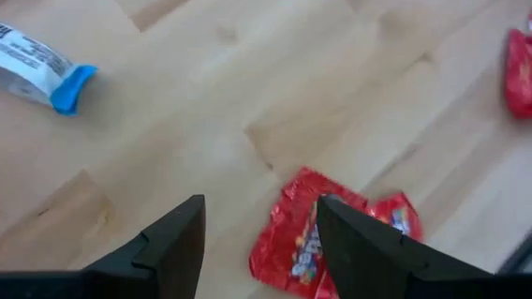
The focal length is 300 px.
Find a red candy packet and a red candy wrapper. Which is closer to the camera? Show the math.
Red candy packet: pixel (516, 77), depth ≈ 24.5 cm
Red candy wrapper: pixel (287, 266), depth ≈ 20.6 cm
Depths: 20.6 < 24.5
Closer to the camera: red candy wrapper
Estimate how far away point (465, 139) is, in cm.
24.5
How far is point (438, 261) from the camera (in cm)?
6.2
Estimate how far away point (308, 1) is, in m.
0.212
